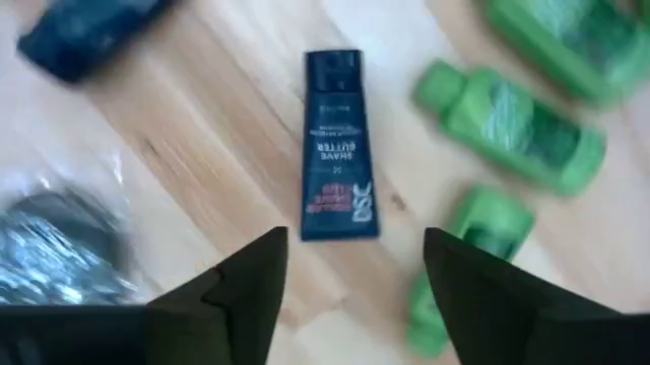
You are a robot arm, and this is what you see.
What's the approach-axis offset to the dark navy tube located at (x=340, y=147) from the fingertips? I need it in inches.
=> 2.4 in
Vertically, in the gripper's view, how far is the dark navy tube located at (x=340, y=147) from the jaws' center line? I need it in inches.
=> up by 0.6 in
